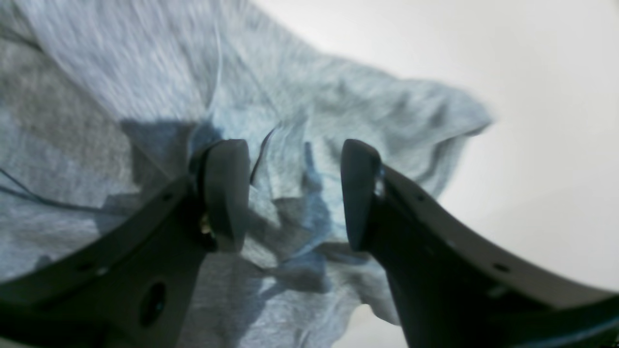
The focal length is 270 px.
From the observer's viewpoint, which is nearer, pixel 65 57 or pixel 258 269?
pixel 65 57

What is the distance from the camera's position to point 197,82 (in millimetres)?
120

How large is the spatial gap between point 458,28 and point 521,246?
0.181 metres

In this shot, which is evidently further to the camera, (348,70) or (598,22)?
(598,22)

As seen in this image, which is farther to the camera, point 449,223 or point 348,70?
point 348,70

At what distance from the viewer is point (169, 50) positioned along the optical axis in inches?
4.51

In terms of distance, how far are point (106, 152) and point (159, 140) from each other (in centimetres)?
3.3

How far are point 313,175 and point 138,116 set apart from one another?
0.278ft

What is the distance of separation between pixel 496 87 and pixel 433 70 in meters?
0.049

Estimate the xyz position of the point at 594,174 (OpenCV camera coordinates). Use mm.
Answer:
(234, 0, 214)

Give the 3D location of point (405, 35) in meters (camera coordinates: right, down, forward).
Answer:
(0.053, -0.078, 0.147)

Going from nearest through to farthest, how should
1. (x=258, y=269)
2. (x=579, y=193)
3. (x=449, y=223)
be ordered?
1. (x=449, y=223)
2. (x=258, y=269)
3. (x=579, y=193)

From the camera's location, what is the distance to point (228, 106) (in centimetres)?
12.6

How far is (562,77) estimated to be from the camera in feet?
0.593

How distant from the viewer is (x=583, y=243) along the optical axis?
23.7 centimetres

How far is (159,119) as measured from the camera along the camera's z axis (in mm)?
119

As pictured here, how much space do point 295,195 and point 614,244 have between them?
326 millimetres

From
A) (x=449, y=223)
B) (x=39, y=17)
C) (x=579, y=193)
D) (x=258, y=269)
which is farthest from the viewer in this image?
(x=579, y=193)

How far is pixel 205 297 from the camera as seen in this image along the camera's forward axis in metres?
0.148

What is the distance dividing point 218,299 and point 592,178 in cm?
30.0

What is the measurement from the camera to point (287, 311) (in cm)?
15.4

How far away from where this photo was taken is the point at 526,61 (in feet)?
0.560

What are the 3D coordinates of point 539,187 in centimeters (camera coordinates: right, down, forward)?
(17.7, 1.0, 20.3)
